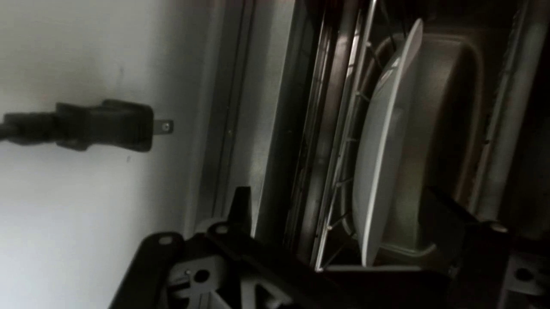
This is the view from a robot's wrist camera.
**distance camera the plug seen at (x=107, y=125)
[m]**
Approximately 0.106 m.

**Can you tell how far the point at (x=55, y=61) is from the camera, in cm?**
Its depth is about 10.9 cm.

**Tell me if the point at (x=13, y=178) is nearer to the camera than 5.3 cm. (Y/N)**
N

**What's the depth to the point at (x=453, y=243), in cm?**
The camera is 13.1 cm from the point at (x=453, y=243).

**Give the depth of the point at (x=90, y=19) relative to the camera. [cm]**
Estimated at 11.7 cm.

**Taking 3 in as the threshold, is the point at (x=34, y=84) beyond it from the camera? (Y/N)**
Y

